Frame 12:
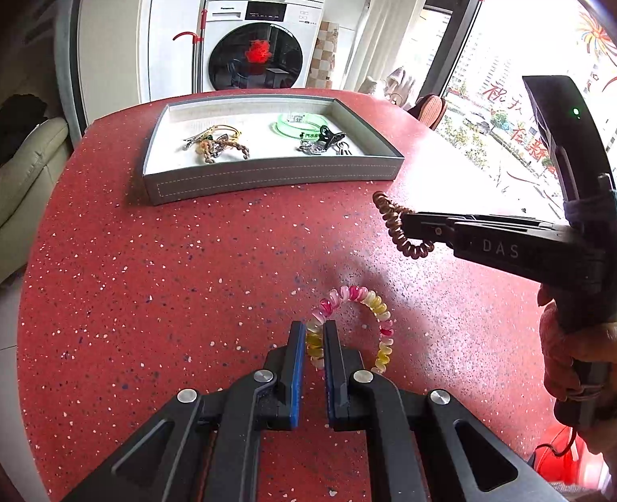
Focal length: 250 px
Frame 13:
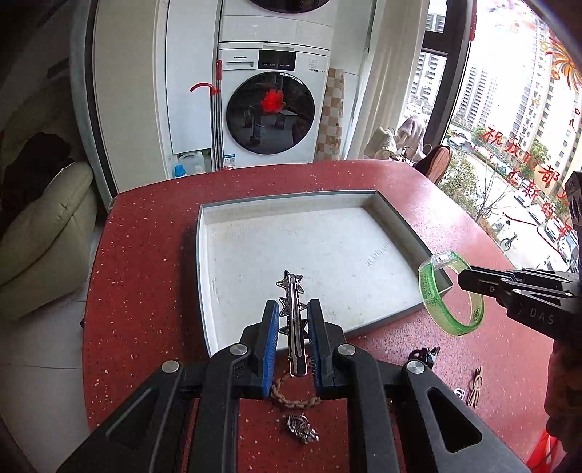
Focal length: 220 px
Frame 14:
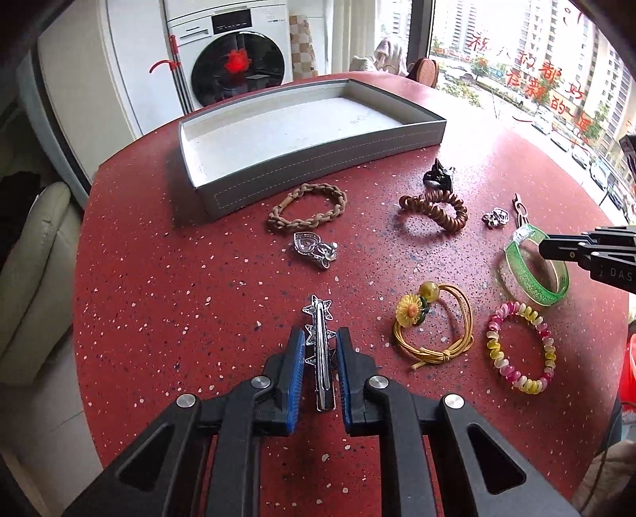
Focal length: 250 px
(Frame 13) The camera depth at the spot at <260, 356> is 7.2cm.
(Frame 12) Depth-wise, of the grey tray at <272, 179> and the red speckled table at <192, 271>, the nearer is the red speckled table.
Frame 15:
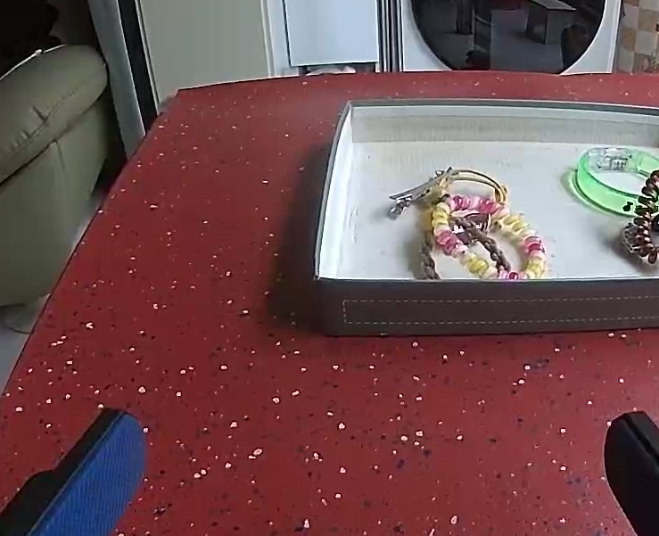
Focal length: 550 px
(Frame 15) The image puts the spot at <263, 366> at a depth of 26.2cm.
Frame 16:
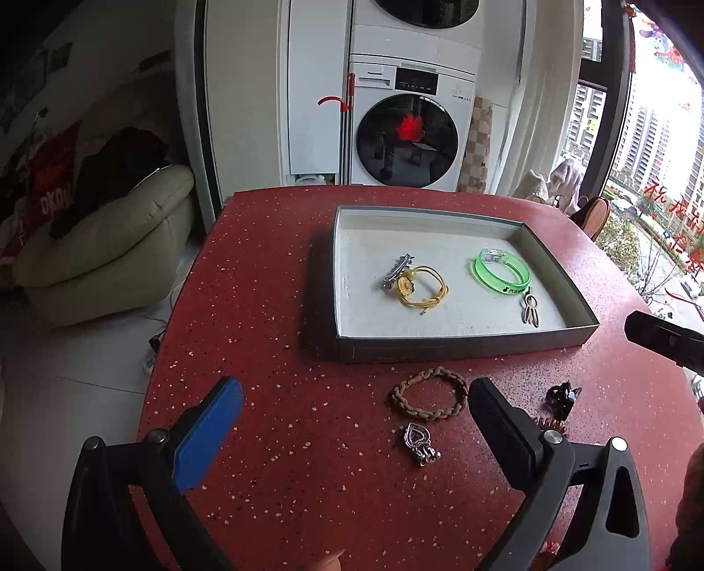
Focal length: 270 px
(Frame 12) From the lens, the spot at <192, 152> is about 26.4cm away.
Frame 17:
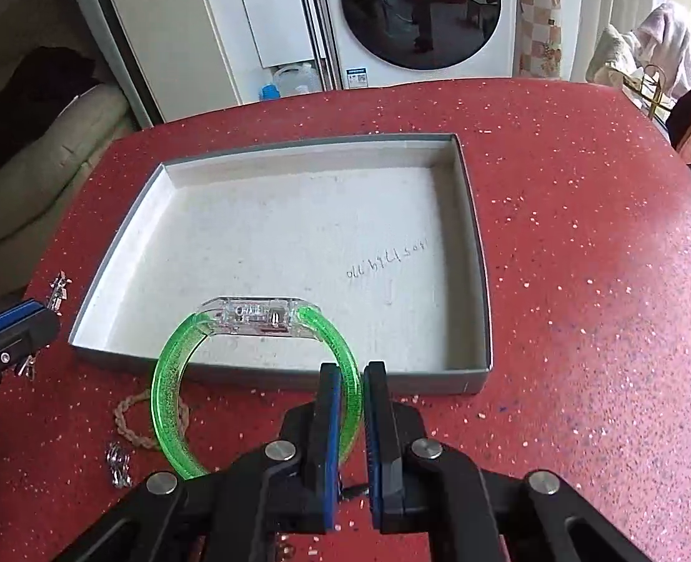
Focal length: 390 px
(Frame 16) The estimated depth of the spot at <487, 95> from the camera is 100.5cm.
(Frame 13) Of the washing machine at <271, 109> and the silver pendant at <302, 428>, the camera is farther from the washing machine.
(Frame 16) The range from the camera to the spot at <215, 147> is 78.2cm.
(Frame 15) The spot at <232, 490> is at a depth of 21.0cm.
